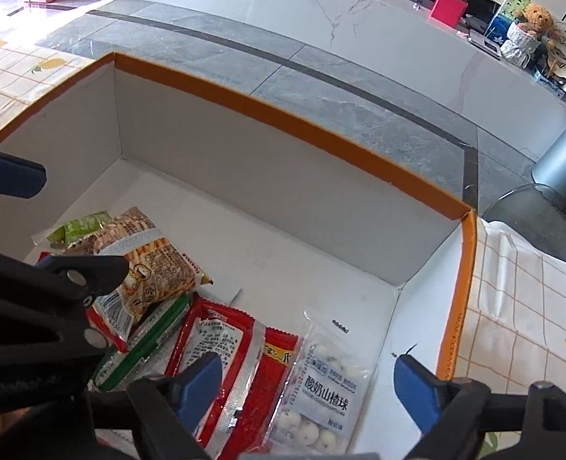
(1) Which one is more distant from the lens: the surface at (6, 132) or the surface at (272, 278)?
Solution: the surface at (272, 278)
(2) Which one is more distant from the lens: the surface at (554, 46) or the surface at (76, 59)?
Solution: the surface at (554, 46)
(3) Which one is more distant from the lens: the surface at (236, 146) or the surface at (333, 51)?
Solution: the surface at (333, 51)
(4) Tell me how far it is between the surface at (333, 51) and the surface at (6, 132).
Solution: 146.9 cm
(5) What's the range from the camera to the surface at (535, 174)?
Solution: 128.2 cm
